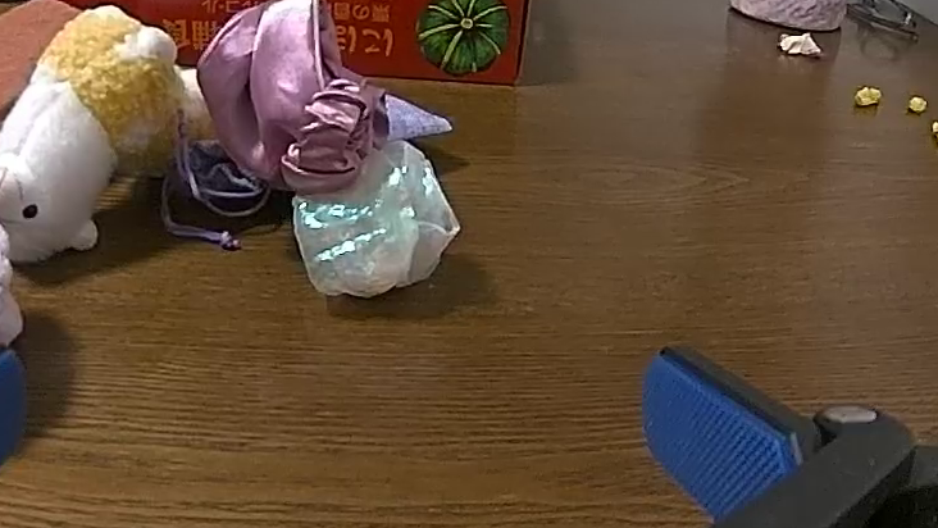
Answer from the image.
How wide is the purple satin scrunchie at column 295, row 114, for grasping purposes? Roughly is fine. Approx. 0.06 m.
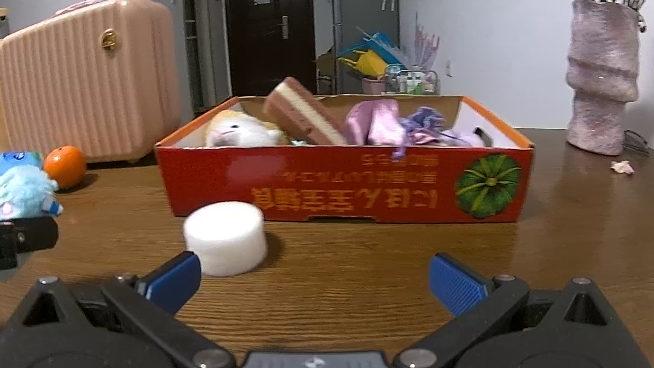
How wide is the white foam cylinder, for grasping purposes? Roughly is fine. Approx. 0.06 m.
